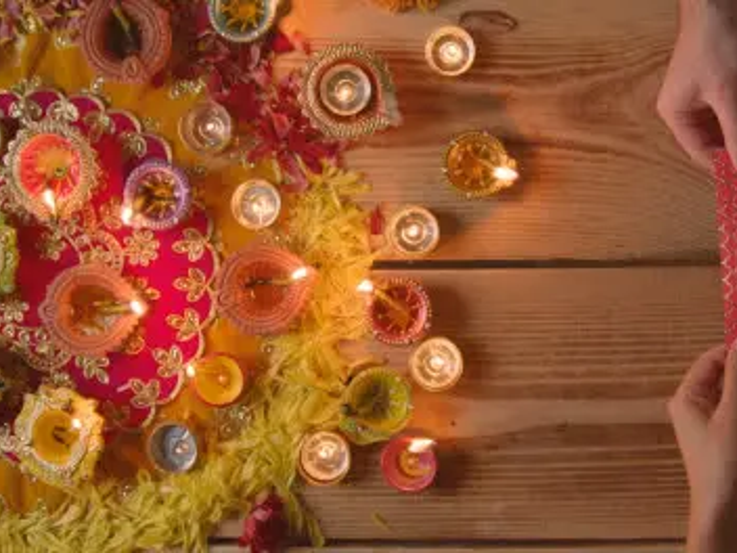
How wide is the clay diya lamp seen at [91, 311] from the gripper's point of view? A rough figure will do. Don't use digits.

Seven centimetres.

